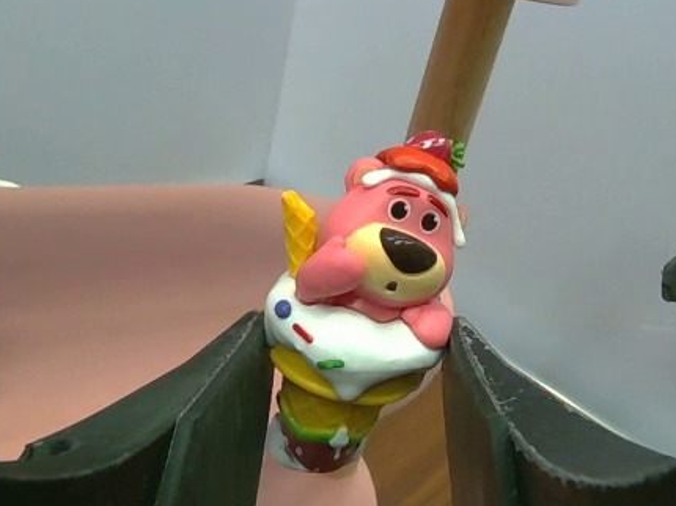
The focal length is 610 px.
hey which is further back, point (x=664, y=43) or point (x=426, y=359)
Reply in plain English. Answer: Of point (x=664, y=43) and point (x=426, y=359), the camera is farther from point (x=664, y=43).
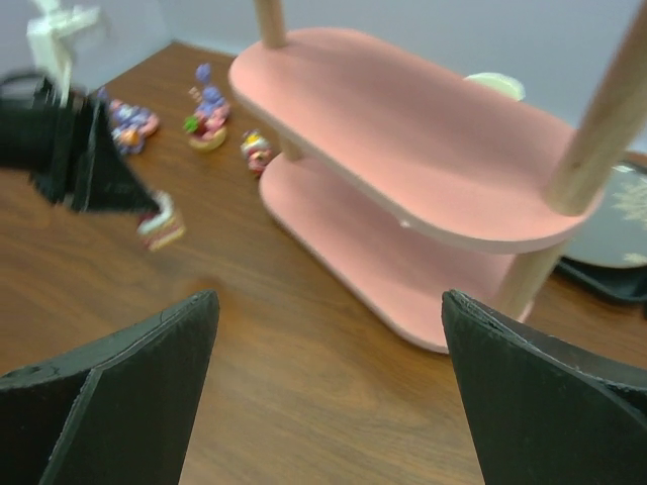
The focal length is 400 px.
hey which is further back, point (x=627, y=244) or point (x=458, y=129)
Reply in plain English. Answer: Of point (x=627, y=244) and point (x=458, y=129), the camera is farther from point (x=627, y=244).
